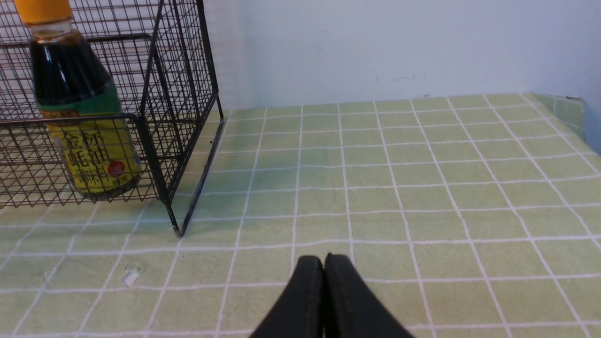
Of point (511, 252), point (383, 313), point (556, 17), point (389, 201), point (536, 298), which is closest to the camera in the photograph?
point (383, 313)

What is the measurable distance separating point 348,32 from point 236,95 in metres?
0.171

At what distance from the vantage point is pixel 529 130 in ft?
1.591

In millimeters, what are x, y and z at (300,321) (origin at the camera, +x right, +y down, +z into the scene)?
(-2, 27, 81)

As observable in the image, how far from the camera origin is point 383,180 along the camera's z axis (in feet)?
1.399

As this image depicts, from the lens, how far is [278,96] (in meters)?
0.583

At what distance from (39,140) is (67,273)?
26.6cm

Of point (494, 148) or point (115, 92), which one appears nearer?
point (115, 92)

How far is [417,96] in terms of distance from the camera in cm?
58.0

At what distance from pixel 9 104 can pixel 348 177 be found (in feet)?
1.576

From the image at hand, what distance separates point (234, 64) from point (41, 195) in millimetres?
270

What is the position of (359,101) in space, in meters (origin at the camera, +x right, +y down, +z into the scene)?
(0.069, -0.103, 0.584)

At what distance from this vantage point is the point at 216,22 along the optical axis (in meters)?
0.526

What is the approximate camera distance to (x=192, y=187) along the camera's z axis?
440mm

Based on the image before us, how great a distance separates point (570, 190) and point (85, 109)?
1.365ft

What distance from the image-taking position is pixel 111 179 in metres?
0.355

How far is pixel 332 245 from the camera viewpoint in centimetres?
35.5

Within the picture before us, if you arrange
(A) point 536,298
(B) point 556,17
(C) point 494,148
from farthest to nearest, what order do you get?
(B) point 556,17 > (C) point 494,148 > (A) point 536,298

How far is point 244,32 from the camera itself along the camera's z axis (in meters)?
0.533

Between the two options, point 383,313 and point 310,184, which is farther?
point 310,184

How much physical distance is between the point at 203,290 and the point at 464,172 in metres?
0.272

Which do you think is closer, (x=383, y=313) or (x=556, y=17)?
(x=383, y=313)

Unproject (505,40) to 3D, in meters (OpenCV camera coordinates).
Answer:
(0.245, -0.170, 0.536)
